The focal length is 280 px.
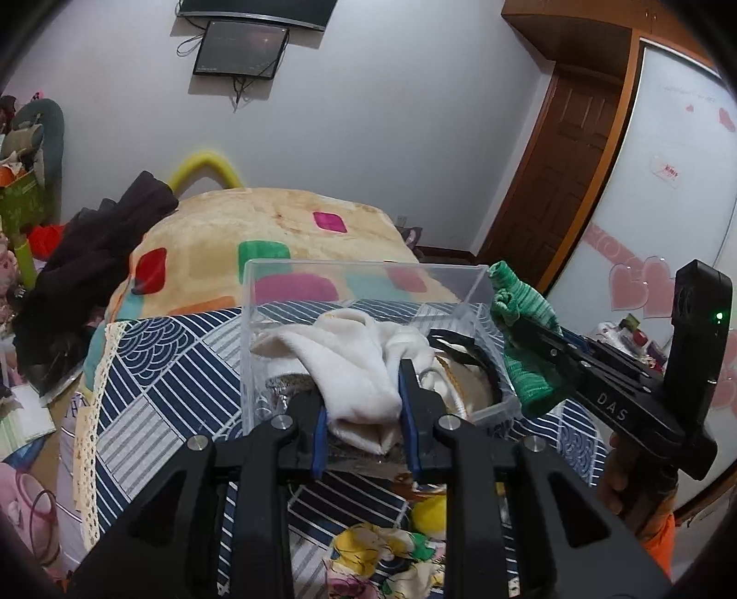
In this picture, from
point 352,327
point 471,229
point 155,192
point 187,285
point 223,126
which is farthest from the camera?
point 471,229

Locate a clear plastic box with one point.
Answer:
[358, 272]

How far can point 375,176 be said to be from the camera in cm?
161.4

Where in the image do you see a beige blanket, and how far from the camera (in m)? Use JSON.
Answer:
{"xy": [276, 220], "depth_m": 0.631}

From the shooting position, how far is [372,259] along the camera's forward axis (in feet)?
2.196

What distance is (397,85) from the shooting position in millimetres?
1257

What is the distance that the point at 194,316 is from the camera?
0.246 metres

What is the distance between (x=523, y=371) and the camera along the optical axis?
173 millimetres

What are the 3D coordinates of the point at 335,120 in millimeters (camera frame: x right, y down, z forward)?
(-178, -941, 1284)

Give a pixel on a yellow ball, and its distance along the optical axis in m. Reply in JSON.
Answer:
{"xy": [430, 511], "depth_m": 0.141}

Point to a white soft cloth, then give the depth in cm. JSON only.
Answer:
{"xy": [349, 363], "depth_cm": 10.6}

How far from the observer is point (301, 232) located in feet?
2.136

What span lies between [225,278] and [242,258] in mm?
51

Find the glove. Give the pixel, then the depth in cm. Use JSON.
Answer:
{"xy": [536, 378], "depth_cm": 16.0}

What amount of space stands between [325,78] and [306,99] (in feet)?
0.503

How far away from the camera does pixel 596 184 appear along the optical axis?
0.888 m

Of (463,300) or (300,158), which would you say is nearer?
(463,300)

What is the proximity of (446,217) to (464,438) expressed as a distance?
2186 millimetres

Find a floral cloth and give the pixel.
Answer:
(381, 557)

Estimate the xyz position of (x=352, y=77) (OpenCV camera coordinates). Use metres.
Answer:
(-0.089, -1.149, 1.144)

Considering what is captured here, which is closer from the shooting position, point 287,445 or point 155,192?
point 287,445

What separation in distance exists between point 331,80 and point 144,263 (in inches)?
50.44

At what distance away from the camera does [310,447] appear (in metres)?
0.072
